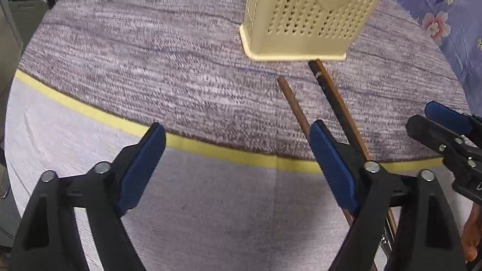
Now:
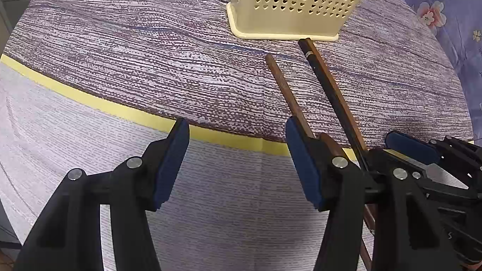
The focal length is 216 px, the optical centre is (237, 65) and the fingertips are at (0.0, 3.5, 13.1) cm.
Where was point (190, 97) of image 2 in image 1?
[208, 118]
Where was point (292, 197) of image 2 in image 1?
[303, 209]
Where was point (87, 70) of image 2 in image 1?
[107, 90]
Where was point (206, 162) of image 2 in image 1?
[225, 178]
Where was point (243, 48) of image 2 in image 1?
[257, 70]
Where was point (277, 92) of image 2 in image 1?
[289, 112]
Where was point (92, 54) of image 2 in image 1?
[110, 74]
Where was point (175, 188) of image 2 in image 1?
[196, 203]
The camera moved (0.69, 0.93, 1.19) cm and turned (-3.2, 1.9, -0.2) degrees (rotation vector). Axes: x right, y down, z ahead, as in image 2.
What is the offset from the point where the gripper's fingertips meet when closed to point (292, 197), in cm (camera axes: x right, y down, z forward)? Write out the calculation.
In image 1: (303, 209)
Lens distortion: too large to triangulate
Estimated depth ≈ 12.3 cm
Right of the camera ≈ 3.7 cm
Down from the camera ≈ 9.0 cm
From the fingertips = (right, down, depth) - fingertips = (3.7, 9.0, 12.3) - (0.0, 3.5, 13.1) = (3.7, 5.5, -0.8) cm
If I closed now, would that point be between the fingertips? no
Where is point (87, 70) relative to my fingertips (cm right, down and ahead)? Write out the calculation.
In image 1: (107, 90)
Lens distortion: too large to triangulate
Estimated depth ≈ 15.8 cm
Right of the camera ≈ -13.3 cm
Down from the camera ≈ 0.4 cm
From the fingertips = (right, down, depth) - fingertips = (-13.3, 0.4, 15.8) - (0.0, 3.5, 13.1) = (-13.3, -3.1, 2.7) cm
If I closed now, would that point be between the fingertips? no
